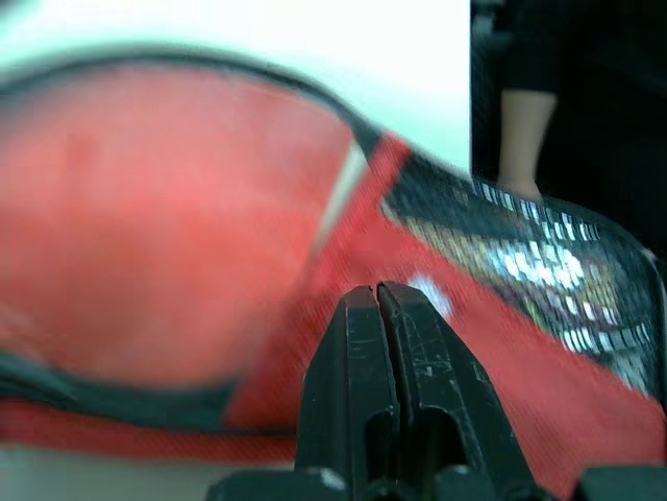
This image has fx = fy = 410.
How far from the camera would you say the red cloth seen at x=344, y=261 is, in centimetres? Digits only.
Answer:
11.9
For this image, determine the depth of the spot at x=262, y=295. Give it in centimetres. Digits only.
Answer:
11.2
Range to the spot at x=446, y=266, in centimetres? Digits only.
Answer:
12.4
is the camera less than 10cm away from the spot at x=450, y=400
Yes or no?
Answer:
Yes
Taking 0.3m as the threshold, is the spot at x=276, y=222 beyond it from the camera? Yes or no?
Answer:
No
